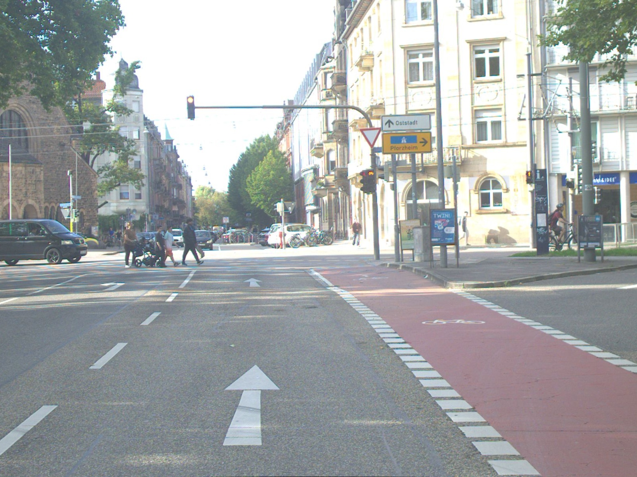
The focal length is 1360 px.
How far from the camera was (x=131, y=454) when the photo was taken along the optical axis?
9046mm

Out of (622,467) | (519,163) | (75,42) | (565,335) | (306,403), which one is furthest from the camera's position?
(519,163)

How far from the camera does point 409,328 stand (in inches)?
737

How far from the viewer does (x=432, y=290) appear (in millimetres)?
27767

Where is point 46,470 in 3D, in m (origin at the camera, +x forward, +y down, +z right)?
(8.38, 1.42, -1.67)

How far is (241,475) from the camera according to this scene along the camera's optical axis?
833cm

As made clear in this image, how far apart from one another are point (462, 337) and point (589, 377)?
3976 millimetres

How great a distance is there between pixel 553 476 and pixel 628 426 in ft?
6.88

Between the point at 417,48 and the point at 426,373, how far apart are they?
66672mm

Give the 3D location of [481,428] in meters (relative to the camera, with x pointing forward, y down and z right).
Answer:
(10.17, 1.41, 1.21)

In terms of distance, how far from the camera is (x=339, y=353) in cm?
1531

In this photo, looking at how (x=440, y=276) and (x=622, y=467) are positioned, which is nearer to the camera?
(x=622, y=467)

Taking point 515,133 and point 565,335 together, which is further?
point 515,133

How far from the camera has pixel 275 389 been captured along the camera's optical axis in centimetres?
1237

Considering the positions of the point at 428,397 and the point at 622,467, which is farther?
the point at 428,397

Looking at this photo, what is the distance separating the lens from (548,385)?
12584 mm

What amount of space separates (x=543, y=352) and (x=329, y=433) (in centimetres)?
593

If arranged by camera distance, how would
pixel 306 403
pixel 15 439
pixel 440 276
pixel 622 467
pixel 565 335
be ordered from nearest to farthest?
pixel 622 467 → pixel 15 439 → pixel 306 403 → pixel 565 335 → pixel 440 276

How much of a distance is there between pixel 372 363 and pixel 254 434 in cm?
485

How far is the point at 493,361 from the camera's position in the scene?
14.7m

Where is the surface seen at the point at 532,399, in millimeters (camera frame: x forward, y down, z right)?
(11706, 1373, 1837)

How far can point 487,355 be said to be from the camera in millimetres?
15036

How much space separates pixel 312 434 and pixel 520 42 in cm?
6897
